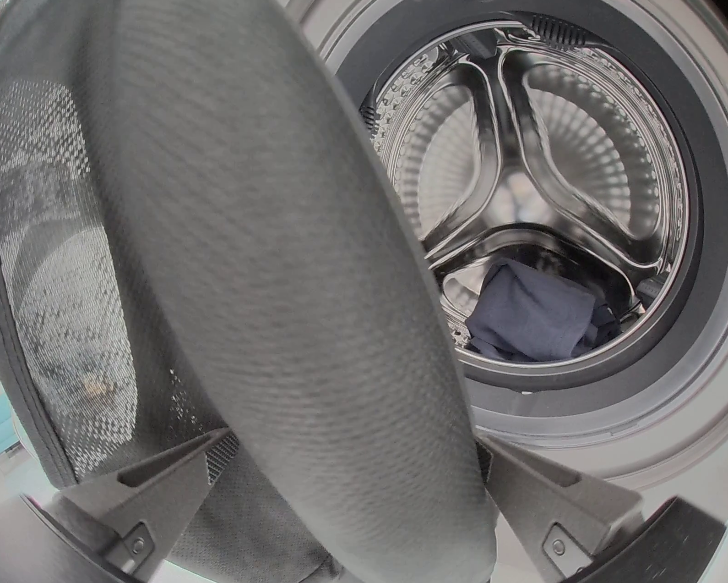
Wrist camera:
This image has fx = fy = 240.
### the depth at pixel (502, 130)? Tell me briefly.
The camera is 11.7in from pixel (502, 130).

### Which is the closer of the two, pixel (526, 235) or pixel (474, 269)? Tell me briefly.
Pixel (526, 235) is nearer the lens.

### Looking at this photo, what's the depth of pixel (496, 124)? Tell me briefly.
Around 11.8in.

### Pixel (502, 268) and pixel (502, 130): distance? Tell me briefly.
Best guess: 8.4in.

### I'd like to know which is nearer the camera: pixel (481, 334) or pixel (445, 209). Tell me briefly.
I'd say pixel (481, 334).

